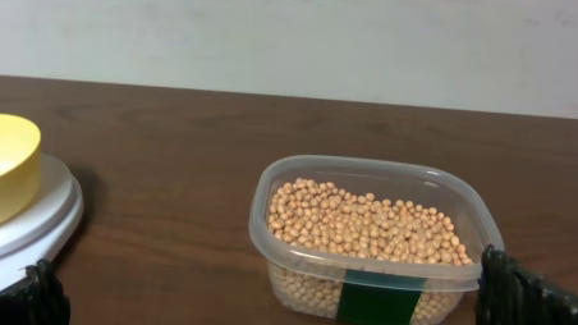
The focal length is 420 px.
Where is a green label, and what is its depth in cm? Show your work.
Position in the image: (375, 309)
Endpoints: (341, 289), (413, 309)
Apparent size = √((413 - 341)² + (309 - 289)²) = 75 px
Physical size ≈ 4.7 cm
Distance from the camera = focal length × physical size / apparent size = 420 × 4.7 / 75 = 26.3 cm
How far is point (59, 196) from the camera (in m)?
0.337
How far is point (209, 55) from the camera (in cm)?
60.3
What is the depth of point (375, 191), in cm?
33.0
